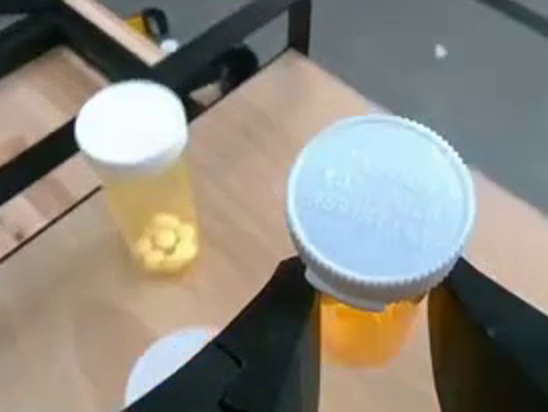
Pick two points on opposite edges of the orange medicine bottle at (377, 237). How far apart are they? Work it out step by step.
Physical size ≈ 2.3 cm
Edges: (303, 259), (474, 210)
Size in the image = √((474 - 303)² + (259 - 210)²) = 178 px
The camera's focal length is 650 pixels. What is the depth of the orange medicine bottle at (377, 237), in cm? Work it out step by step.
Depth = focal length · physical size / size in the image = 650 · 2.3 / 178 = 8.4 cm
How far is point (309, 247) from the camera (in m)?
0.082
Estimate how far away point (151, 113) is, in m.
0.161
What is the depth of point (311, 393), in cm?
8.3
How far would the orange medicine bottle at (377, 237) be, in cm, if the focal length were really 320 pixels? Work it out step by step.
Depth = focal length · physical size / size in the image = 320 · 2.3 / 178 = 4.1 cm
